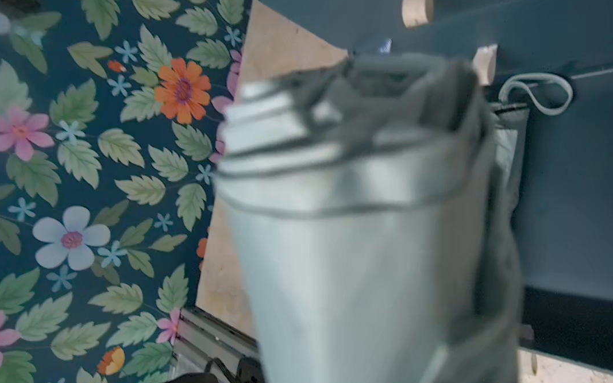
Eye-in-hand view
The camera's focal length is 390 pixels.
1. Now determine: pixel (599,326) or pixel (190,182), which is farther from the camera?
pixel (190,182)
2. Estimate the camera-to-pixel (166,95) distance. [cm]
about 71.1 centimeters
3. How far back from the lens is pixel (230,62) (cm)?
about 76.9 centimeters
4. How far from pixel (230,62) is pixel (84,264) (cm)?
about 39.9 centimeters
